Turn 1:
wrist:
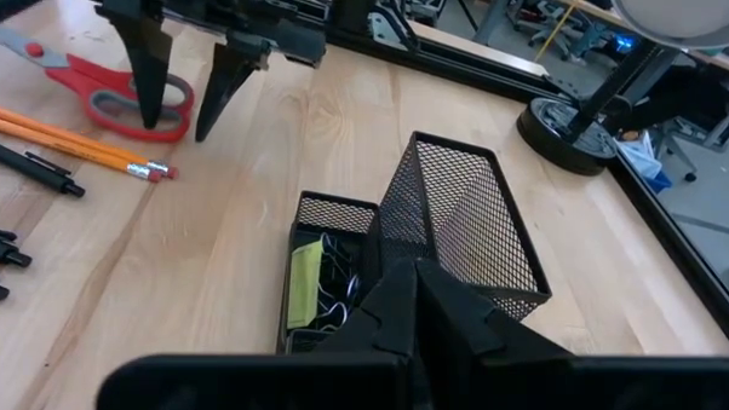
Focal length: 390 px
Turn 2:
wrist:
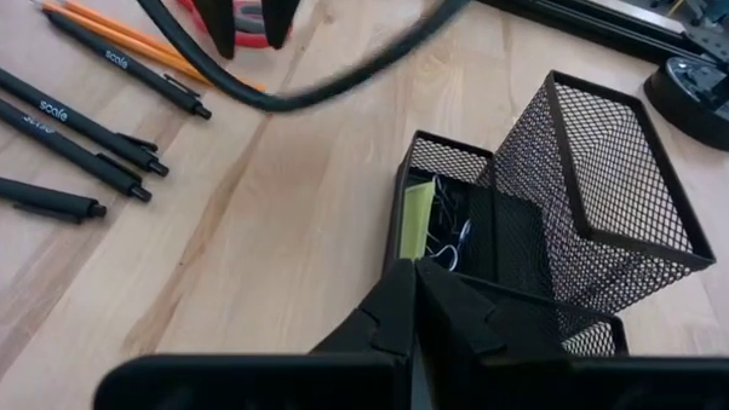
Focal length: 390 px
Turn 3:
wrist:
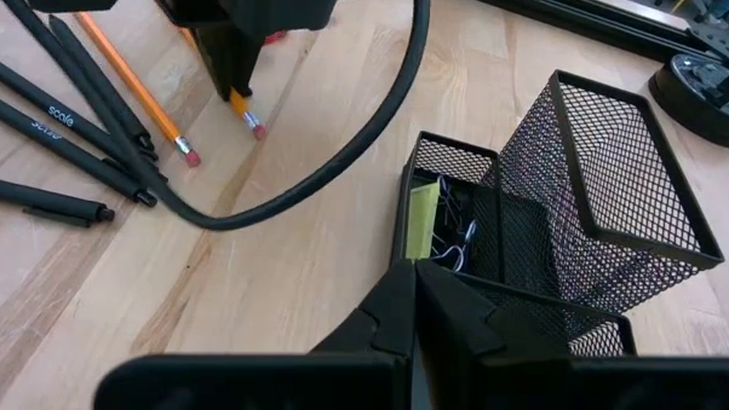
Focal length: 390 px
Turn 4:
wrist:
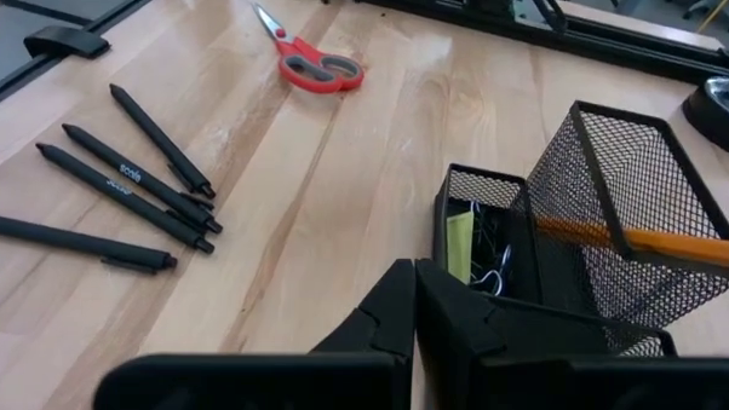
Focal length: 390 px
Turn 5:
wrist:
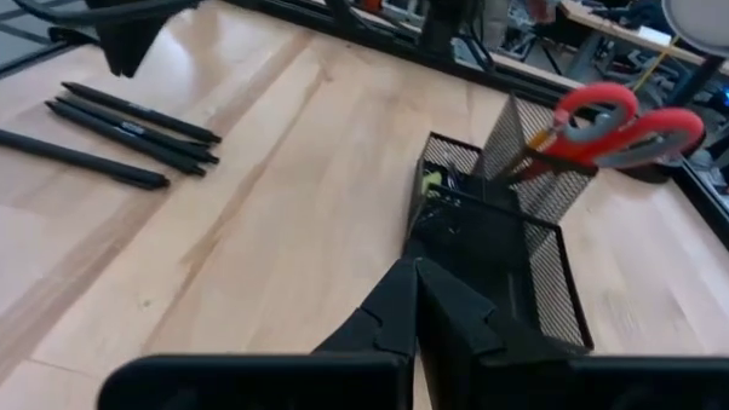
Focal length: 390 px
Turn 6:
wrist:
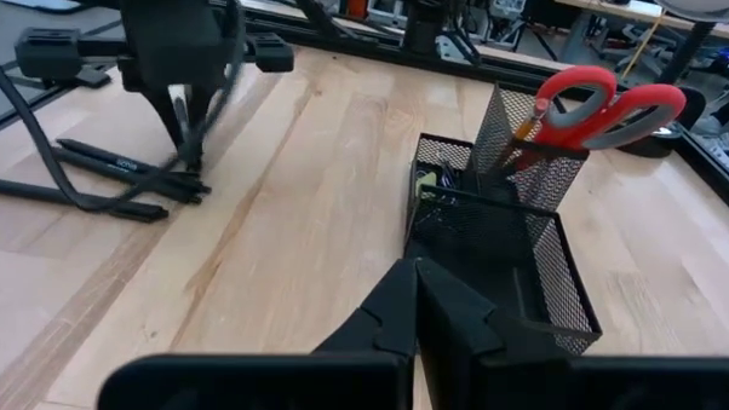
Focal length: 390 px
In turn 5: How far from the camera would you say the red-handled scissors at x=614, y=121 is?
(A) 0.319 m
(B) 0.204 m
B
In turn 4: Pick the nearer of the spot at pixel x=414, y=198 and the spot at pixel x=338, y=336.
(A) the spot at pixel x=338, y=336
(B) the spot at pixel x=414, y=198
A
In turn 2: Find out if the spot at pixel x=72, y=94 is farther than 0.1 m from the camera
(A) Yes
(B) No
A
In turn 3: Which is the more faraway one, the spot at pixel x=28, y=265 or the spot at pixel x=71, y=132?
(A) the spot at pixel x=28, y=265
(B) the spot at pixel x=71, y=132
B
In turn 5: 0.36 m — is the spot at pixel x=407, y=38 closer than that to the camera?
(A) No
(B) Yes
A
